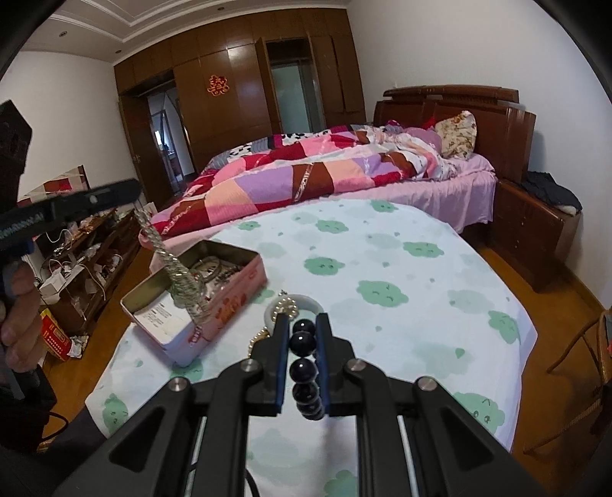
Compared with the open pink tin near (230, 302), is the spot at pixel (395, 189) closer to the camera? No.
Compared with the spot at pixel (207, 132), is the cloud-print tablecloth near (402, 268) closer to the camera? Yes.
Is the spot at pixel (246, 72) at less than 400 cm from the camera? Yes.
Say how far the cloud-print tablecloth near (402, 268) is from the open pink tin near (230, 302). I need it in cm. 25.0 cm.
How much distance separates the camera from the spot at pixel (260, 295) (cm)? 33.8 cm.
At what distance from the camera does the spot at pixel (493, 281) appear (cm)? 24.9 cm.
